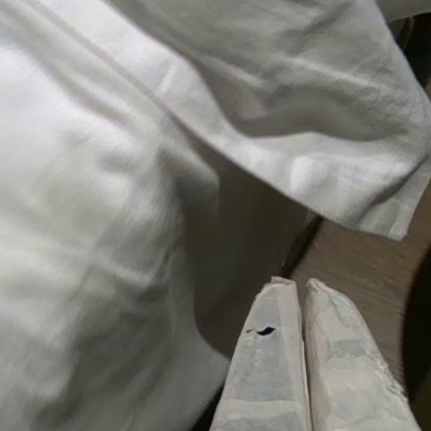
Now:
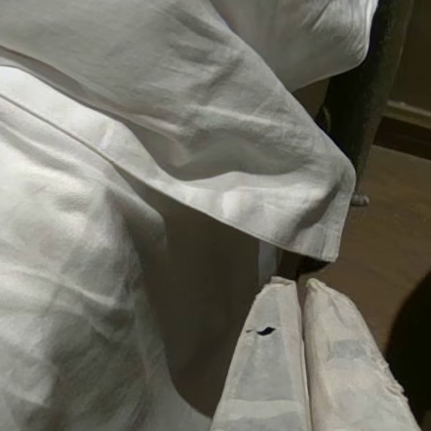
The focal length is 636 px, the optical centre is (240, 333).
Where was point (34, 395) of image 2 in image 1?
[50, 388]
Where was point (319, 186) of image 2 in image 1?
[405, 160]
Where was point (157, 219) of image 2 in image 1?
[212, 181]
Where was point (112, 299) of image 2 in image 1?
[149, 276]
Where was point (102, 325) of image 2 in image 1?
[134, 303]
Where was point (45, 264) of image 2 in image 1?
[77, 240]
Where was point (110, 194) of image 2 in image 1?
[164, 153]
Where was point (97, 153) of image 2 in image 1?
[153, 99]
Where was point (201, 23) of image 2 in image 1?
out of view
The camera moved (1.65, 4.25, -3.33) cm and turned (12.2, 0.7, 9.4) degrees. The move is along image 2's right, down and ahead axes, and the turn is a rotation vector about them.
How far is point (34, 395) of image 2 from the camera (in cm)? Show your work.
Same point in image 1: (50, 388)
Lens distortion: small
Corrected for the turn = (50, 388) rotated by (-12.2, -0.7, -9.4) degrees = (56, 562)
Shift in y = 562 − 395 = 167 px
Pixels from centre = 562 − 333 = 229 px
Depth = (focal length × move down − pixels from centre × move ahead) / shift = (636 × 4.25 − 229 × (-3.33)) / 167 = (2703 − (-762.57)) / 167 = 3465.57 / 167 = 20.8 cm
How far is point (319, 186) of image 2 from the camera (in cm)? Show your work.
Same point in image 1: (405, 160)
Lens distortion: small
Corrected for the turn = (405, 160) rotated by (-12.2, -0.7, -9.4) degrees = (372, 276)
Shift in y = 276 − 186 = 90 px
Pixels from centre = 276 − 333 = -57 px
Depth = (focal length × move down − pixels from centre × move ahead) / shift = (636 × 4.25 − (-57) × (-3.33)) / 90 = (2703 − 189.81) / 90 = 2513.19 / 90 = 27.9 cm
